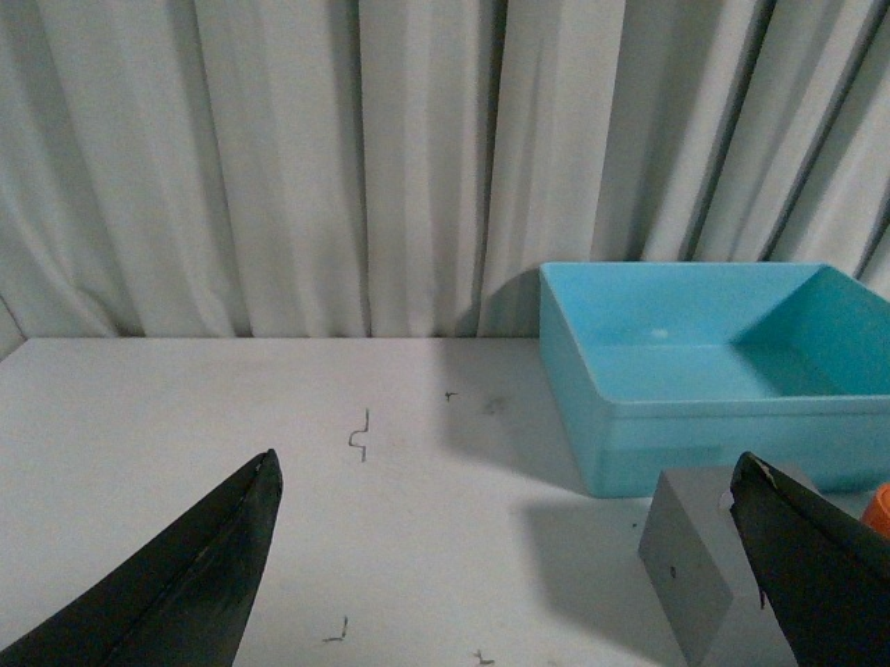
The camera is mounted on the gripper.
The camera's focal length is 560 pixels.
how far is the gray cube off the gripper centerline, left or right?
132 mm to the right
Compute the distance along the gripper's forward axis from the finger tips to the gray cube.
roughly 137 mm
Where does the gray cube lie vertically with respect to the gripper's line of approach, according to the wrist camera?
190 mm down
